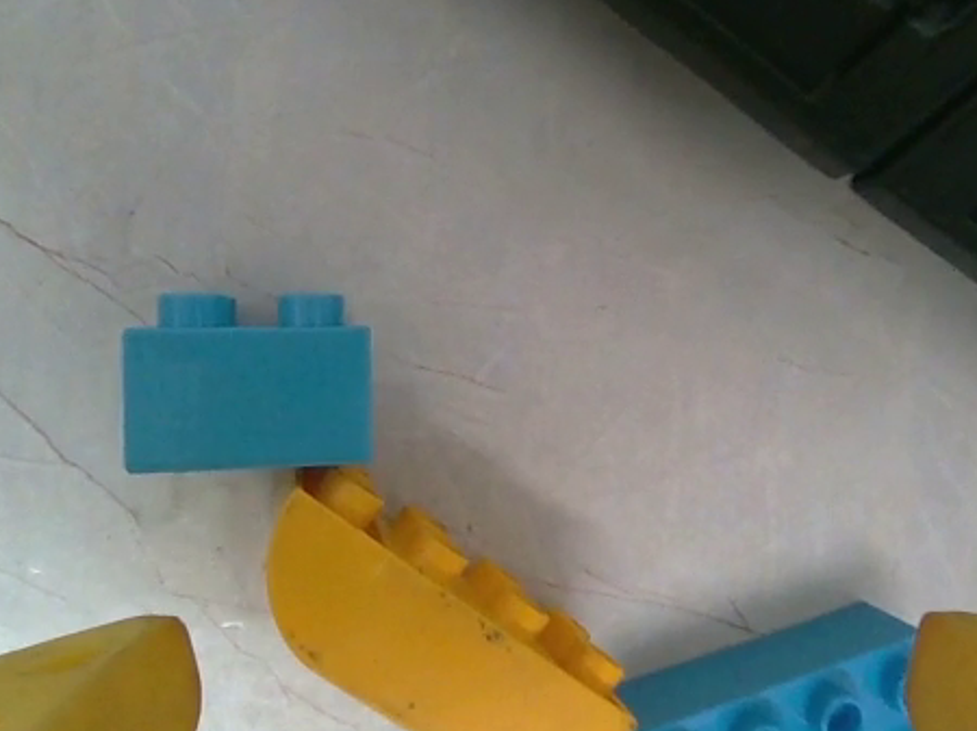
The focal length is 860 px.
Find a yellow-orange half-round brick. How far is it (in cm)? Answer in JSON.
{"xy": [437, 653], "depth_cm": 12.1}
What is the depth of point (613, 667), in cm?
13.2
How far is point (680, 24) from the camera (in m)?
0.131
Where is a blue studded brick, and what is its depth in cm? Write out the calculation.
Pixel: (248, 395)
Edges: (122, 383), (372, 383)
Size in the image = 372 - 122 = 250 px
Physical size ≈ 3.2 cm
Depth = focal length * physical size / size in the image = 860 * 3.2 / 250 = 11.0 cm
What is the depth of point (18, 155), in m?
0.132
